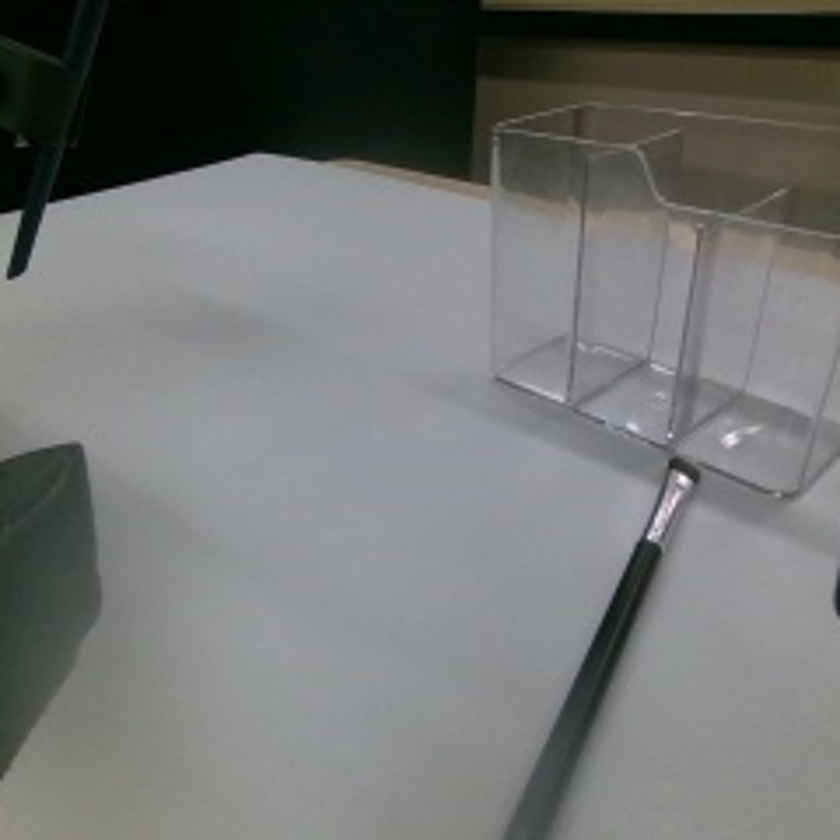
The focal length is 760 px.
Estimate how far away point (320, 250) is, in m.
0.468
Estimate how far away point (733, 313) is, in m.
0.223
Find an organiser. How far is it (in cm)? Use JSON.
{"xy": [708, 236], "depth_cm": 22.0}
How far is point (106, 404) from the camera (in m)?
0.311
